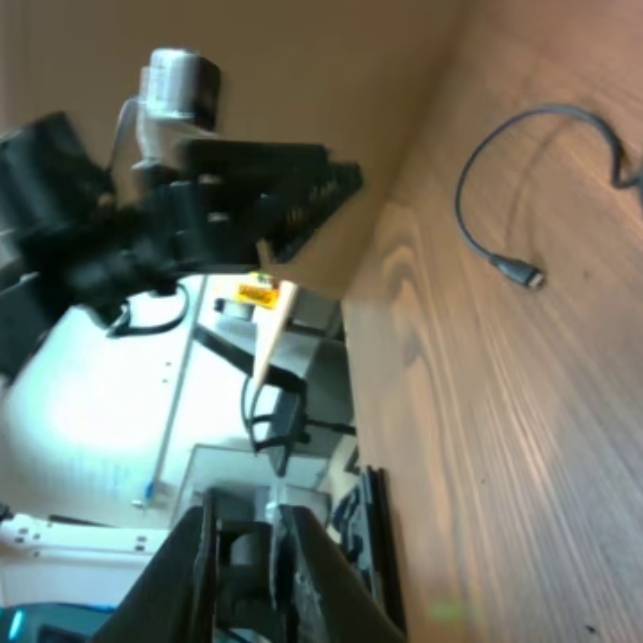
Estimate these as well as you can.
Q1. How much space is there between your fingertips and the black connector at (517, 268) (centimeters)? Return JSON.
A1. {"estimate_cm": 40.3}

